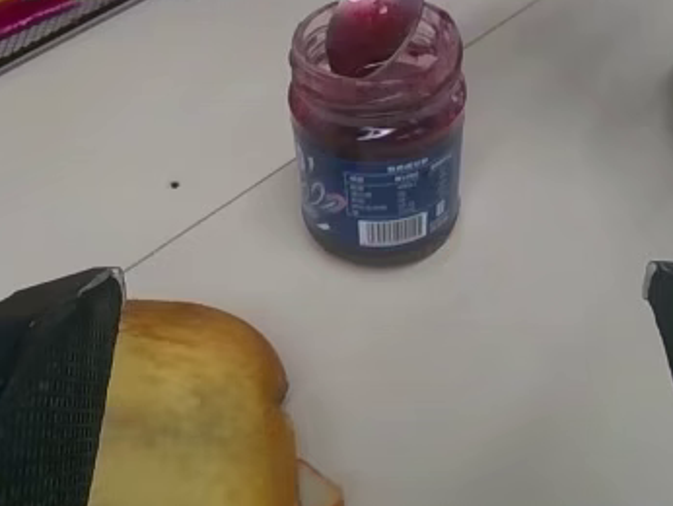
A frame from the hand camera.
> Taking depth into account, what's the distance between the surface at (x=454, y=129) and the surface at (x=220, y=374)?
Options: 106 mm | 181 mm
106 mm
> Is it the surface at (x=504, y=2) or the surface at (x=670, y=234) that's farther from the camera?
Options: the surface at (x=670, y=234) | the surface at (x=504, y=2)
the surface at (x=504, y=2)
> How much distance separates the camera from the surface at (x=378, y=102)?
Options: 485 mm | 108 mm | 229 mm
229 mm
